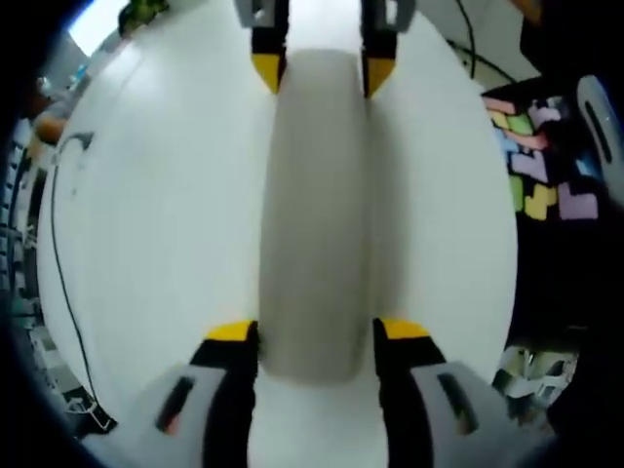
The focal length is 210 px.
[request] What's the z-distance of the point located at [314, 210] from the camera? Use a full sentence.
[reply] The point located at [314, 210] lies at roughly 9.3cm from the camera.
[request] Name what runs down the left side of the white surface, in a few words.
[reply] A thin dark cable
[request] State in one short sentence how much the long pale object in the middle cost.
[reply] The photo doesn't show what it cost, so I can't tell.
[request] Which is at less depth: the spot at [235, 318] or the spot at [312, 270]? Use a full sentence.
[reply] Comparing the spot at [235, 318] and the spot at [312, 270], the smaller distance from the camera belongs to the spot at [312, 270].
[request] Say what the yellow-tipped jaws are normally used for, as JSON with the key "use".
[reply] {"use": "gripping and holding objects"}
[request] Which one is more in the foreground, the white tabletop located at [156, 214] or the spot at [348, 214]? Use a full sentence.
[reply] Weighing the white tabletop located at [156, 214] against the spot at [348, 214] for camera distance, the nearer is the spot at [348, 214].
